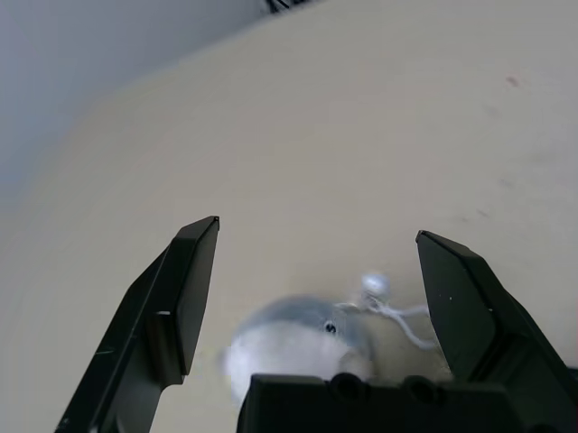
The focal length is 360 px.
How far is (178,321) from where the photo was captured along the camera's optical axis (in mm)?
82

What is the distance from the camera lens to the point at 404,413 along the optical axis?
5.6 cm

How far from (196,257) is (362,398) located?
58 millimetres

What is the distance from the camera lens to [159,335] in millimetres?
80

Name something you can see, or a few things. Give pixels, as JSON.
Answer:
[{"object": "grey-and-white pom-pom", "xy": [293, 347]}]

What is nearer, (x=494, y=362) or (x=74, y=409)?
(x=74, y=409)

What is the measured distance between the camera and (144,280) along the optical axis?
88 mm

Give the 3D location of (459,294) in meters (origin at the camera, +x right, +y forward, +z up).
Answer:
(0.047, 0.098, -0.021)

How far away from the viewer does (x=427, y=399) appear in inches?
2.37

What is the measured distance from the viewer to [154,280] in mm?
87

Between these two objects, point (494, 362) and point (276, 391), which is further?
point (494, 362)

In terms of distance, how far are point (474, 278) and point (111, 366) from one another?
87 millimetres

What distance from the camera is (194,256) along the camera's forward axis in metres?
0.10

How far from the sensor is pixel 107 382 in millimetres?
63

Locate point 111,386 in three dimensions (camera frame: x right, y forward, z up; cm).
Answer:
(-3.2, 6.3, -3.0)

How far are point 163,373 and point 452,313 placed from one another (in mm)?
79
